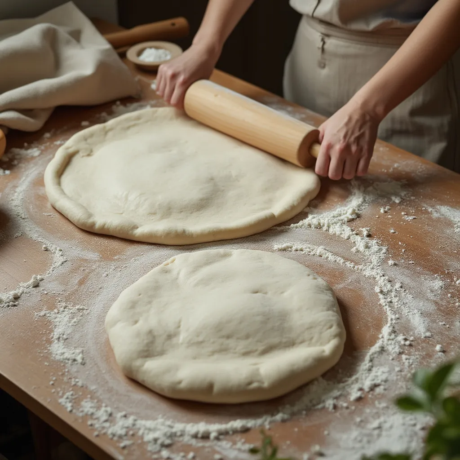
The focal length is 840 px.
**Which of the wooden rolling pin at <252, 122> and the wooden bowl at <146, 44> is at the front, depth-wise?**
I'd say the wooden rolling pin.

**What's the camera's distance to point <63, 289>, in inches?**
About 43.2in from the camera.

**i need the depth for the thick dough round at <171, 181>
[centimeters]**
Roughly 122.5cm.

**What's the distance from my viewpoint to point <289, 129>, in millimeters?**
Depth: 1253mm.

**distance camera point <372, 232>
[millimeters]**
Approximately 1183mm.

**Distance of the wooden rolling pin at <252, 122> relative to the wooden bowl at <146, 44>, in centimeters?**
Close to 38.1cm.

